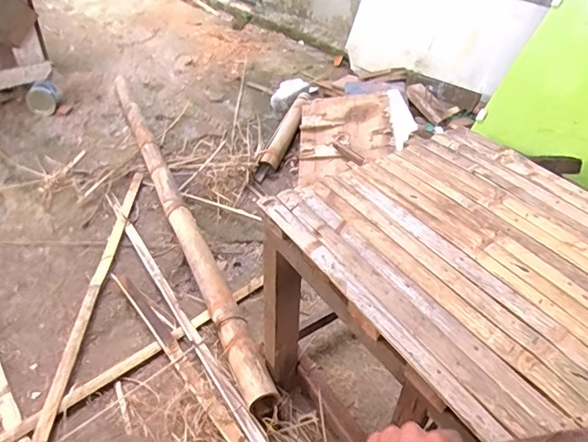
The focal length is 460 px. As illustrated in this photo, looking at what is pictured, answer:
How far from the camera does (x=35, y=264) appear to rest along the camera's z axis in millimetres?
1235

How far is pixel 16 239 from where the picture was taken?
4.277 ft

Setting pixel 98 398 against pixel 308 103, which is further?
pixel 308 103

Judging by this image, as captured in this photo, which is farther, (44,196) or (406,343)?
(44,196)

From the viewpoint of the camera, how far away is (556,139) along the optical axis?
1.398m

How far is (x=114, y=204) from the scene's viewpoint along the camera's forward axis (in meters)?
1.399

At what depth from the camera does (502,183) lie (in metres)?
0.755

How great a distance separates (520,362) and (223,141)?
133.7 cm

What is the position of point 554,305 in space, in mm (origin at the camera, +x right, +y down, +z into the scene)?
(317, 102, 565)

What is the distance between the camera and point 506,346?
0.516 m

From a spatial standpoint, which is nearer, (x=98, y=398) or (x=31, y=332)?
(x=98, y=398)

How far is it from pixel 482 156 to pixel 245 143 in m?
0.974

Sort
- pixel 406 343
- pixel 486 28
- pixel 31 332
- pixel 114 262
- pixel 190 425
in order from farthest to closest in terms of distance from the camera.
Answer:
1. pixel 486 28
2. pixel 114 262
3. pixel 31 332
4. pixel 190 425
5. pixel 406 343

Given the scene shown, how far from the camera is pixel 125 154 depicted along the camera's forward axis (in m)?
1.635

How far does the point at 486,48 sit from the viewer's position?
1.770 m

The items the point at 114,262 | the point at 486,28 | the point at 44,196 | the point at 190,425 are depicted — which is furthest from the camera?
the point at 486,28

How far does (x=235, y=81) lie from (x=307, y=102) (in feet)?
1.659

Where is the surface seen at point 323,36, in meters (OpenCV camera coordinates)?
(0.156, -0.976, 2.466)

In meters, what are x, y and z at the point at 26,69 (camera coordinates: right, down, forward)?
(-1.167, -0.661, 2.026)

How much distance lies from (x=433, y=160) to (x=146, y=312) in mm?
718

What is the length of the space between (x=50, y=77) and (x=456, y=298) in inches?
85.05

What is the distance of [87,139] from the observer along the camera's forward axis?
1.752 meters

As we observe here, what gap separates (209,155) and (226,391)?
91.7 cm
